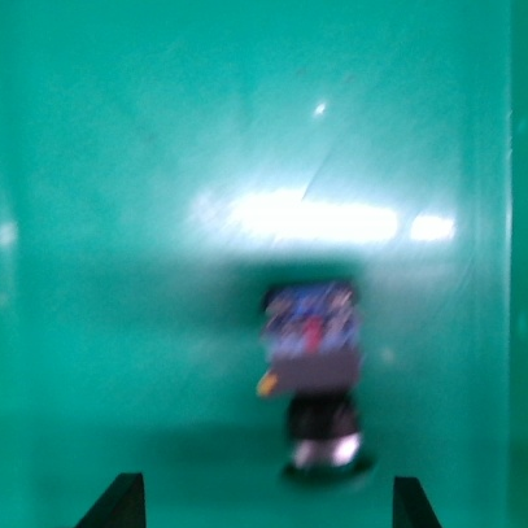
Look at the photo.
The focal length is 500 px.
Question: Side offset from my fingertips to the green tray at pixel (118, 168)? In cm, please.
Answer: 6.5 cm left

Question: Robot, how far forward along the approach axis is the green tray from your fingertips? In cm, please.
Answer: 5.4 cm

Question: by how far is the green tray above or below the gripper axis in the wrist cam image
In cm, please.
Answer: 11.4 cm up

